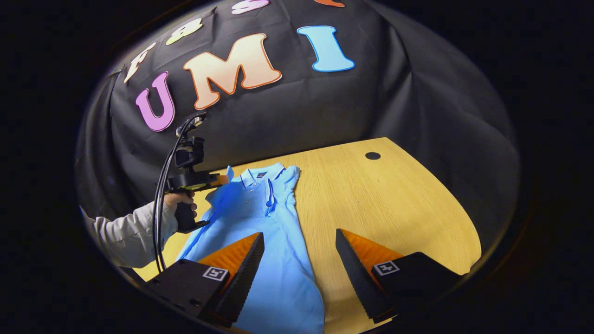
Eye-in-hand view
<question>Identify the one closer to the camera: the spot at pixel (224, 101) or the spot at pixel (277, 157).</question>
<answer>The spot at pixel (224, 101)</answer>
<question>Identify the one closer to the camera: the spot at pixel (275, 126) or the spot at pixel (302, 180).</question>
<answer>The spot at pixel (302, 180)</answer>
<question>If I drew a straight line from the spot at pixel (277, 157) to the spot at pixel (224, 101), how long would it be? Use meters.</question>
<answer>0.344 m</answer>
<question>So is the spot at pixel (323, 156) further from the camera than 0.3 m, would you say? Answer yes or no.</question>
<answer>Yes</answer>
<question>In this picture, how far from the camera is the spot at pixel (182, 102)? Use meters.</question>
<answer>0.395 m</answer>
